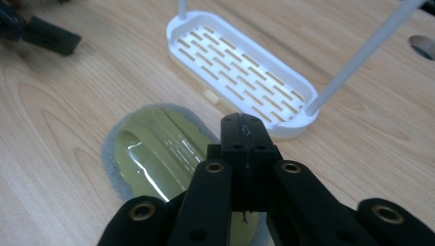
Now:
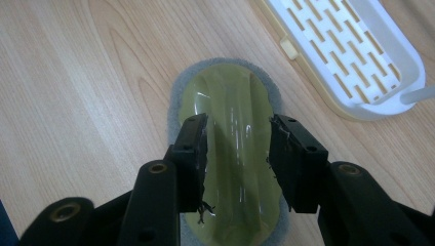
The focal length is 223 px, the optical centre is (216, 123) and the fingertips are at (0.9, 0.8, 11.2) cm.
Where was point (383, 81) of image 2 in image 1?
[291, 104]
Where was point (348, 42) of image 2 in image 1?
[255, 81]
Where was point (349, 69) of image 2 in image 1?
[262, 100]
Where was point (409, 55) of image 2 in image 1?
[301, 81]
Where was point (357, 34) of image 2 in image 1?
[260, 75]
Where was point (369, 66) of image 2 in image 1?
[277, 95]
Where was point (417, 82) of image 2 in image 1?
[312, 98]
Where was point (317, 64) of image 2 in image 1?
[236, 102]
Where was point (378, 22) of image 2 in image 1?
[272, 64]
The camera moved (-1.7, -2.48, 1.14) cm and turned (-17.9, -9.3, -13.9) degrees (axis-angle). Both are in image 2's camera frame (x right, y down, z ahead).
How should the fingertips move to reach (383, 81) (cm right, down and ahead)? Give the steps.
Same point in image 1: (291, 104)
Lens distortion: small
With the camera's turn undone = (291, 104) rotated by (17.9, 9.3, 13.9) degrees = (353, 53)
Shift in x = 353 − 383 = -30 px
Pixels from centre = 353 − 216 = 137 px
Depth = (focal length × move right − pixels from centre × move ahead) ÷ shift = (223 × (-1.7) − 137 × 1.14) ÷ (-30) = (-379.1 − 156.18) ÷ (-30) = -535.28 ÷ (-30) = 17.8 cm
Right of the camera = (x − centre x) × depth ÷ focal length = (383 − 216) × 17.8 ÷ 223 = 13.3 cm
Down from the camera = (y − centre y) × depth ÷ focal length = (81 − 123) × 17.8 ÷ 223 = -3.4 cm
From the fingertips = (right, down, depth) − fingertips = (13.3, -3.4, 17.8) − (0.9, 0.8, 11.2) = (12.4, -4.2, 6.6) cm
Would the fingertips close on that exact spot? no
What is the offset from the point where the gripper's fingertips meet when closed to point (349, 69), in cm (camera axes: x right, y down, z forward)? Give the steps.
Same point in image 1: (262, 100)
Lens distortion: small
With the camera's turn undone = (262, 100) rotated by (17.9, 9.3, 13.9) degrees = (321, 41)
Shift in x = 321 − 349 = -28 px
Pixels from centre = 321 − 216 = 105 px
Depth = (focal length × move right − pixels from centre × move ahead) ÷ shift = (223 × (-1.7) − 105 × 1.14) ÷ (-28) = (-379.1 − 119.7) ÷ (-28) = -498.8 ÷ (-28) = 17.8 cm
Right of the camera = (x − centre x) × depth ÷ focal length = (349 − 216) × 17.8 ÷ 223 = 10.6 cm
Down from the camera = (y − centre y) × depth ÷ focal length = (69 − 123) × 17.8 ÷ 223 = -4.3 cm
From the fingertips = (right, down, depth) − fingertips = (10.6, -4.3, 17.8) − (0.9, 0.8, 11.2) = (9.7, -5.1, 6.6) cm
Would the fingertips close on that exact spot? no
